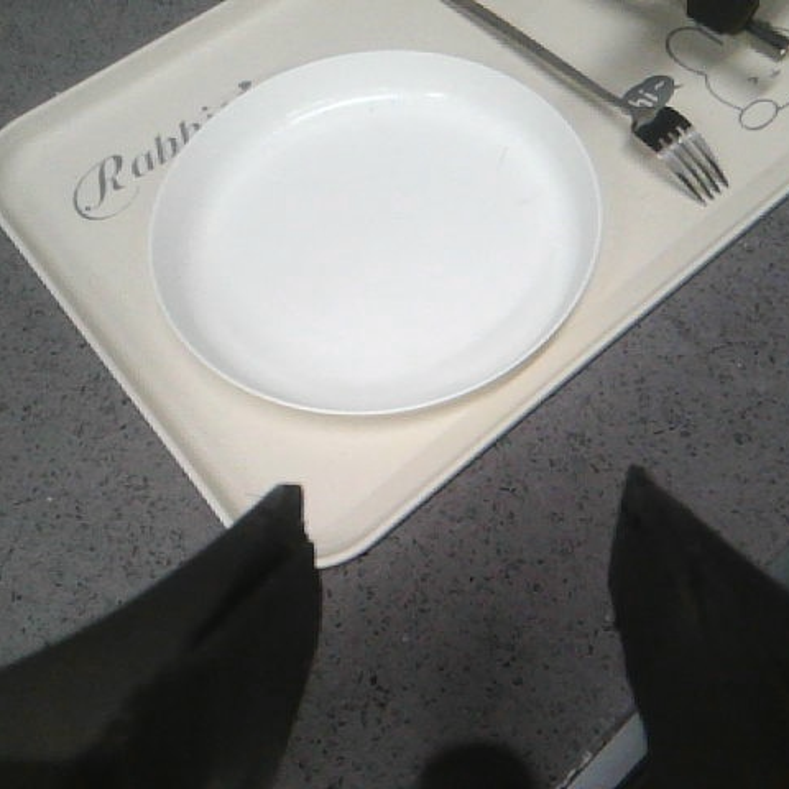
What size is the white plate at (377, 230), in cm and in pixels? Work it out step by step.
True span ≈ 18.3 cm
Edges: (150, 232), (599, 232)
Apparent span = 599 - 150 = 449 px
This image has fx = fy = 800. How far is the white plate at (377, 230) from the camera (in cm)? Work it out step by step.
Depth = focal length * true span / apparent span = 800 * 18.3 / 449 = 32.6 cm
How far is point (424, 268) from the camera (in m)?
0.336
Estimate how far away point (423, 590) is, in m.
0.276
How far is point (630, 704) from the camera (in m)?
0.256
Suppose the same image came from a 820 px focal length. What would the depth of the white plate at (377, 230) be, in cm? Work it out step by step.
Depth = focal length * true span / apparent span = 820 * 18.3 / 449 = 33.4 cm
